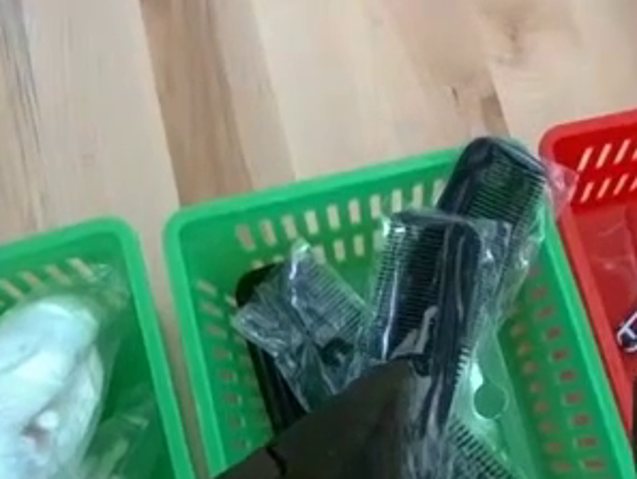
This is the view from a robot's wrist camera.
closest between the spot at pixel (462, 263) and the spot at pixel (187, 177) = The spot at pixel (462, 263).
estimated depth of the spot at pixel (116, 428) = 20.7 centimeters.
estimated 3D distance, the spot at pixel (462, 263) to the spot at pixel (258, 123) = 11.3 centimeters.
the spot at pixel (258, 123) depth estimate = 28.6 centimeters.
estimated depth of the spot at pixel (494, 160) = 21.0 centimeters.
the spot at pixel (565, 99) range from camera = 28.0 centimeters.
depth to the spot at pixel (185, 258) = 21.2 centimeters.
point-to-point distance the spot at pixel (185, 258)–the spot at pixel (565, 99) = 16.8 centimeters.
